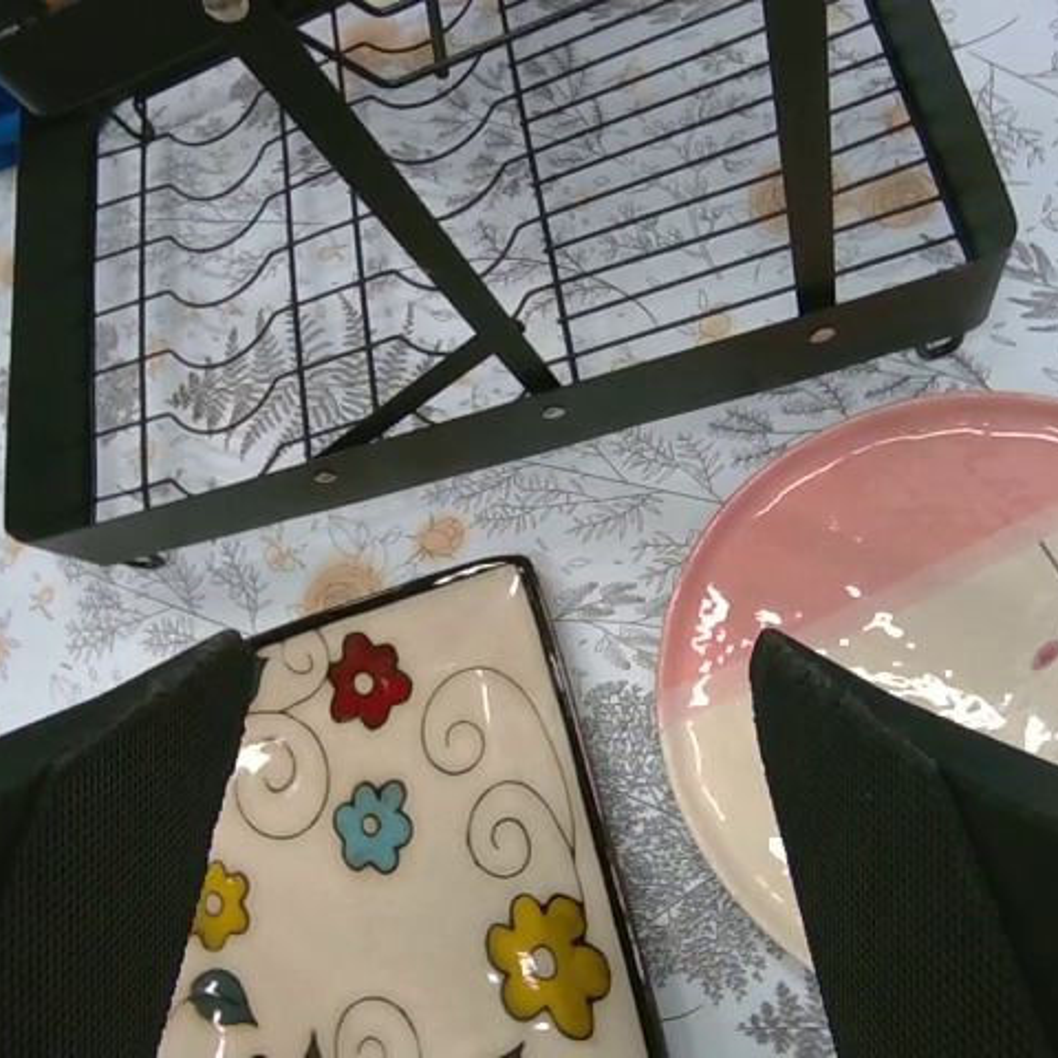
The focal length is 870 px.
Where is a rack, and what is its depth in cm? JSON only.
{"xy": [408, 243], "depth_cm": 22.1}
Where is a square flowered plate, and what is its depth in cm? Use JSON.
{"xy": [408, 898], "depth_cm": 33.4}
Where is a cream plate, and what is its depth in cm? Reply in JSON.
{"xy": [992, 552], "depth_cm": 29.6}
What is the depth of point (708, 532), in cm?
32.7
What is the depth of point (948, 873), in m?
0.08
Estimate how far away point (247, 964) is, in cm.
35.0
